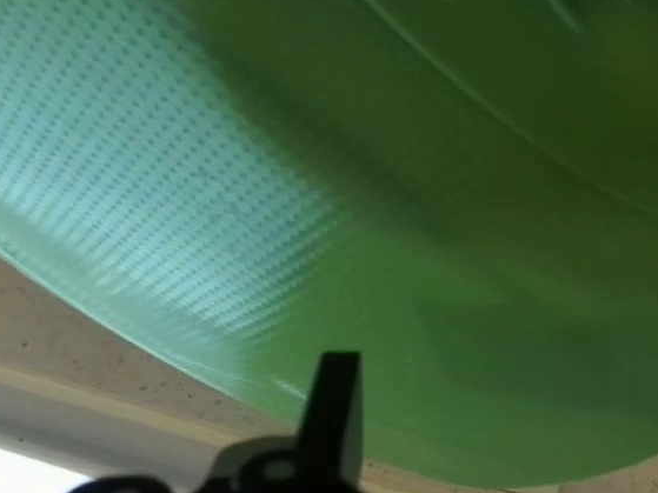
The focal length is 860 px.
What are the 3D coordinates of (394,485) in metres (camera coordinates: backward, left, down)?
(-0.550, -0.043, 0.155)

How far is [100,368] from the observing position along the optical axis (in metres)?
0.60

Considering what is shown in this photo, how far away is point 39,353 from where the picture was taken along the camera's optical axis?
2.010 ft

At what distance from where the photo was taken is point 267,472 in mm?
114

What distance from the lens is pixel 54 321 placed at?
63.3 cm

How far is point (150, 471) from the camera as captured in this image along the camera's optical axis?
0.54 meters

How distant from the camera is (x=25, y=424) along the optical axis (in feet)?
1.85

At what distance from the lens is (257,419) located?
574 millimetres

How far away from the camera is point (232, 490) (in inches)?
4.52

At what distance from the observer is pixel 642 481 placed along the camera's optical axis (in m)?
0.54
